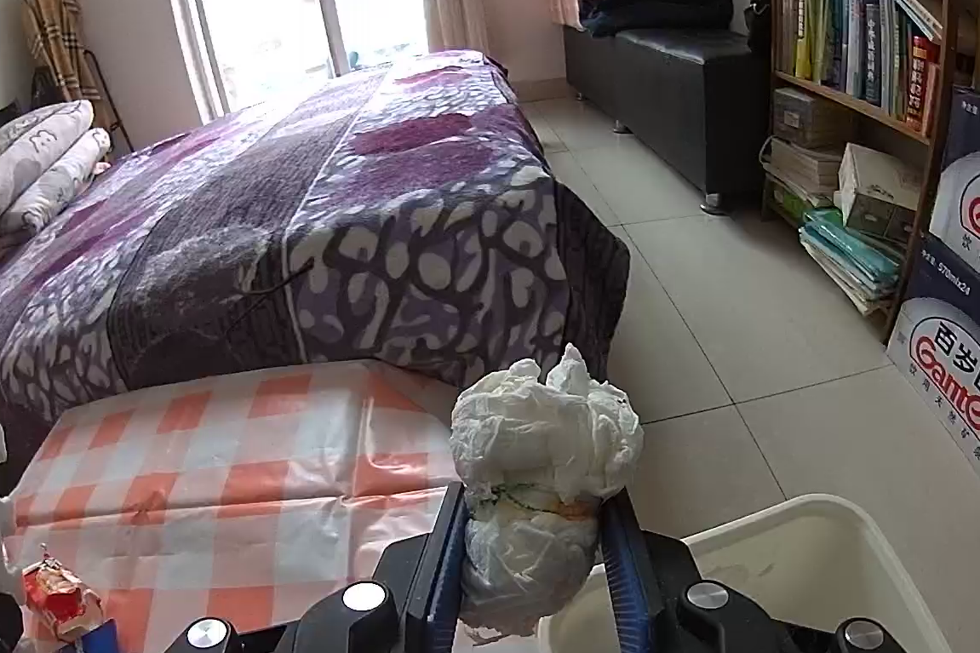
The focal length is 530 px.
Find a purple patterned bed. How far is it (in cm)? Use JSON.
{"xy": [285, 224], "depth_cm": 51.3}
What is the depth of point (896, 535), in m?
0.53
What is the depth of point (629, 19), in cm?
135.4
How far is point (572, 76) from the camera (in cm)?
207.9
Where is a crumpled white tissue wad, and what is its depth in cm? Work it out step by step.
Position in the image: (547, 442)
Edge pixels: (463, 495), (624, 488)
Size in the image = √((624 − 463)² + (495 − 488)²) = 161 px
True size ≈ 3.3 cm
Distance from the camera = focal length × true size ÷ size in the image = 530 × 3.3 ÷ 161 = 10.9 cm
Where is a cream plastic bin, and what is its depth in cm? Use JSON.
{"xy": [878, 579], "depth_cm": 26.7}
